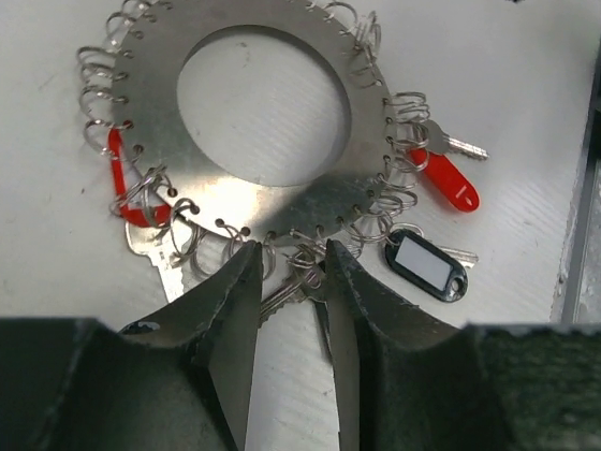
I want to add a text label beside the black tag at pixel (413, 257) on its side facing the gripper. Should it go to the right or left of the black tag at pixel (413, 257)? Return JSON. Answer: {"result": "left"}
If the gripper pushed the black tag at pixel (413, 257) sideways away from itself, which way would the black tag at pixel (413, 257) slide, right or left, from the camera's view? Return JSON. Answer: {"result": "right"}
